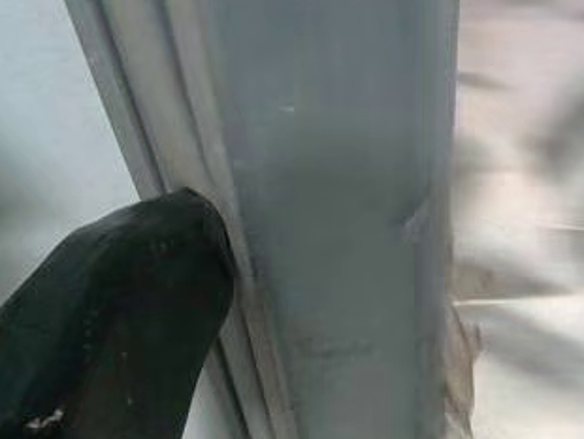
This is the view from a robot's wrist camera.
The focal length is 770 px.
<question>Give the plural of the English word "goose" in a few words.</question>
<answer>geese</answer>
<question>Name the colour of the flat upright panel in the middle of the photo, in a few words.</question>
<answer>bluish grey</answer>
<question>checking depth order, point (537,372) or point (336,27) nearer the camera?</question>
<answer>Closer: point (336,27)</answer>
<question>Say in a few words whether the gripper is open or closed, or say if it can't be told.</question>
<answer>can't tell, only one finger visible</answer>
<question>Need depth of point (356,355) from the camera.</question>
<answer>The depth is 12.1 cm.</answer>
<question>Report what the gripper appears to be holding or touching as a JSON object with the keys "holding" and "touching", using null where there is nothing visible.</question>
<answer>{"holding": null, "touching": "ridged edge of an upright grey panel"}</answer>
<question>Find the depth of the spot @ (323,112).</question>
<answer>Roughly 8.6 cm from the viewpoint.</answer>
